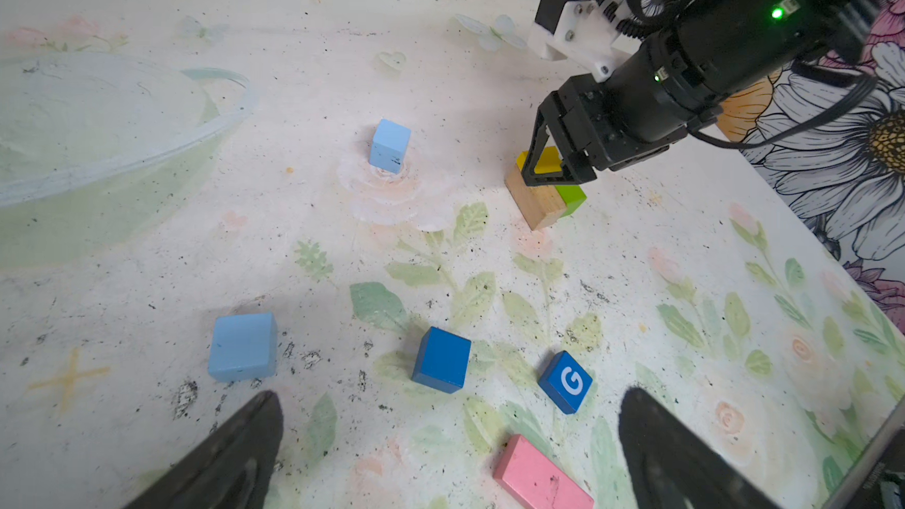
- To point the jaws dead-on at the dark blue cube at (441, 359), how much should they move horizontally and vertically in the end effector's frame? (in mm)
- Move the gripper 6 mm left and 96 mm down.
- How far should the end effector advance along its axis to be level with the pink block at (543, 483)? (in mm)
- 66 mm along the approach axis.
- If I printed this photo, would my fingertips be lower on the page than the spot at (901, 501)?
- No.
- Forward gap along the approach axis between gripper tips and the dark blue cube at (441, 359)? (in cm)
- It's 10.4 cm.
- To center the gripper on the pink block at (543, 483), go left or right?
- Looks like right.
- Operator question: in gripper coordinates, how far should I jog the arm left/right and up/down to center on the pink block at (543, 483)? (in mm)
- The in-plane displacement from the gripper axis to the pink block at (543, 483) amounts to 60 mm right and 159 mm down.
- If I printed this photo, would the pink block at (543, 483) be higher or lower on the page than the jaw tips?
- In the photo, the pink block at (543, 483) appears lower than the jaw tips.
